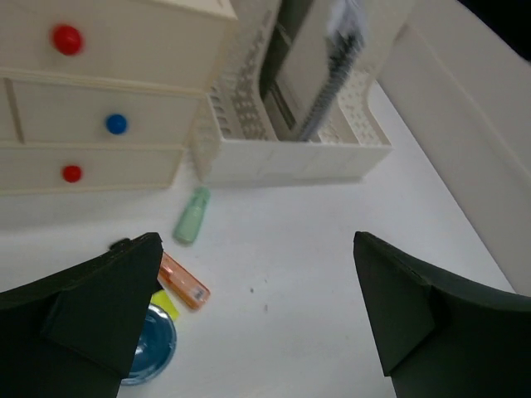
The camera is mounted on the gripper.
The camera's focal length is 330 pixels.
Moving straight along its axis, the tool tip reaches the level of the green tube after 17 centimetres.
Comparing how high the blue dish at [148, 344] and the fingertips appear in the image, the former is lower.
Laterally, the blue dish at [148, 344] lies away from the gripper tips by 9 centimetres left.
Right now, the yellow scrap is 23 centimetres from the gripper tips.
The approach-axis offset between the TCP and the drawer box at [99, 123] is 16 centimetres.
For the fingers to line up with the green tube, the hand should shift 9 centimetres left.
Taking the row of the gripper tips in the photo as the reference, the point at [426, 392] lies below it.
